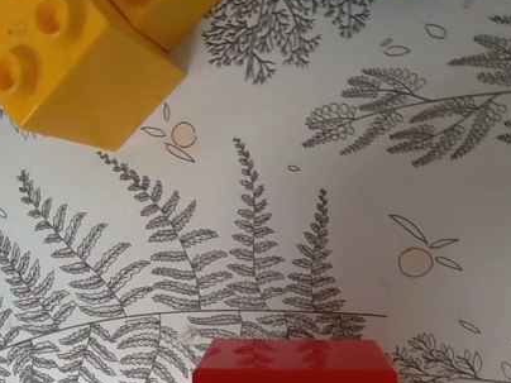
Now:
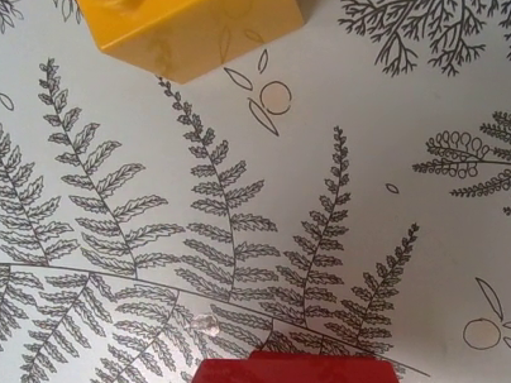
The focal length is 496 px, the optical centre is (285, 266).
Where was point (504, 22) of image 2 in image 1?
[327, 13]
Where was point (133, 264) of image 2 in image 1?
[120, 305]
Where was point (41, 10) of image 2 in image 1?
[8, 139]
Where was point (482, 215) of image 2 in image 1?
[372, 161]
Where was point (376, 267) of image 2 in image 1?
[305, 236]
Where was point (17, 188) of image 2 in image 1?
[22, 276]
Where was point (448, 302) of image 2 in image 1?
[375, 244]
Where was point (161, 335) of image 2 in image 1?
[157, 358]
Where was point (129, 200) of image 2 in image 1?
[103, 253]
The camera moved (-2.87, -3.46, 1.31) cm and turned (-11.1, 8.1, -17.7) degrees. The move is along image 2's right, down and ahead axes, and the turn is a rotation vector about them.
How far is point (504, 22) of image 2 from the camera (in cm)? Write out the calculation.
Match in image 1: (327, 13)
Lens distortion: small
Corrected for the turn = (327, 13) rotated by (11.1, -8.1, 17.7) degrees = (358, -99)
Shift in x = 358 - 504 = -146 px
Pixels from centre = 358 - 285 = 73 px
Depth = (focal length * move right - pixels from centre * move ahead) / shift = (496 * (-2.87) - 73 * 1.31) / (-146) = (-1423.52 - 95.63) / (-146) = -1519.15 / (-146) = 10.4 cm
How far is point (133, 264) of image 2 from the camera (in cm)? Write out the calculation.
Match in image 1: (120, 305)
Lens distortion: small
Corrected for the turn = (120, 305) rotated by (11.1, -8.1, 17.7) degrees = (47, 142)
Shift in y = 142 - 264 = -122 px
Pixels from centre = 142 - 266 = -124 px
Depth = (focal length * move down - pixels from centre * move ahead) / shift = (496 * (-3.46) - (-124) * 1.31) / (-122) = (-1716.16 - (-162.44)) / (-122) = -1553.72 / (-122) = 12.7 cm
